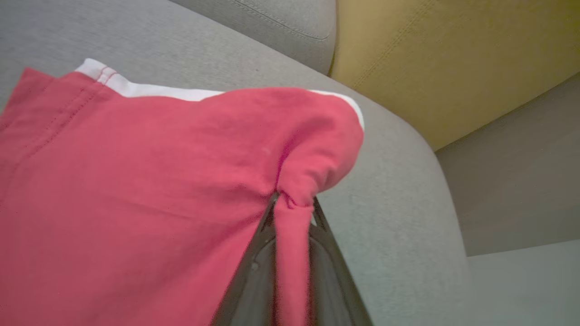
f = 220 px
The image puts pixel (409, 205) at a depth of 9 in.
The distance from the yellow backrest @ (453, 54) to pixel (469, 14) is 2 in.
Along the camera's viewing axis, the yellow backrest @ (453, 54) is 12 in out.
